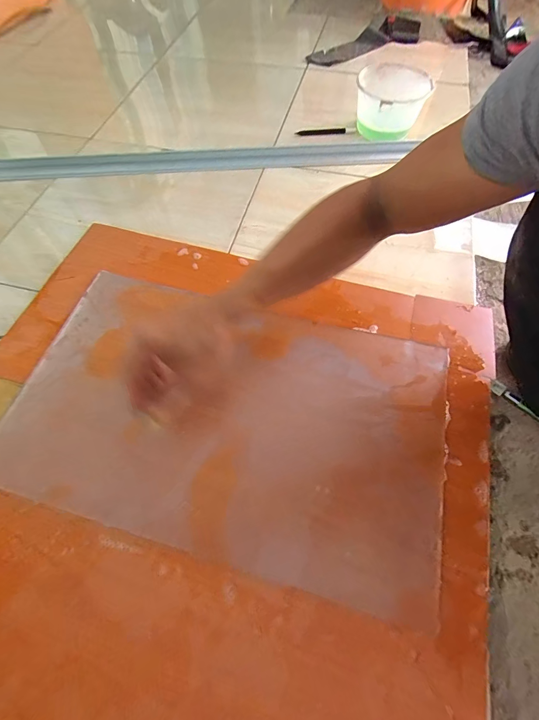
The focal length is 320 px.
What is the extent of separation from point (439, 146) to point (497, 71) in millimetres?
933

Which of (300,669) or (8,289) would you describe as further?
(8,289)

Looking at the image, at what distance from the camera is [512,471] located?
0.397m

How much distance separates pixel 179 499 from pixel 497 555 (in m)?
0.357

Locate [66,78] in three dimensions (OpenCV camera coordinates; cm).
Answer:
(-48.9, -67.7, 77.6)

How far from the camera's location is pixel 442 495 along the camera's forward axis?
0.358 metres

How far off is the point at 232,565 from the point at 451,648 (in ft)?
0.719

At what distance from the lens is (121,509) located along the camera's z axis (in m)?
0.357

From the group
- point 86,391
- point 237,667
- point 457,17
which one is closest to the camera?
point 237,667

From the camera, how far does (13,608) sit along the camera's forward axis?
31.8cm

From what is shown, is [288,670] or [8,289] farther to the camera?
[8,289]

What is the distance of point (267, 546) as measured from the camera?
1.111ft

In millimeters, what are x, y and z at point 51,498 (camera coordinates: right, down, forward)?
(-243, 154, 360)

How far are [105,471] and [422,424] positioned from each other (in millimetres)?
380

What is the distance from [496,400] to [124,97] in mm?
1002

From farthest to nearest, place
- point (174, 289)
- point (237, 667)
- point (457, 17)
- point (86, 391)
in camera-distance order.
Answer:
point (457, 17), point (174, 289), point (86, 391), point (237, 667)

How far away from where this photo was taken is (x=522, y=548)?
0.361 meters

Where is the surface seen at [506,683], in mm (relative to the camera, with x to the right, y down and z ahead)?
(228, 310, 310)

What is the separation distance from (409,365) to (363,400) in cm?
8.2

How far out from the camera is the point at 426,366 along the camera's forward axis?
42.5cm

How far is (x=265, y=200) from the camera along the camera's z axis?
1.937ft

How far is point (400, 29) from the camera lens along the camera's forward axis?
90.1 centimetres

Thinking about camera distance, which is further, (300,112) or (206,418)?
(300,112)
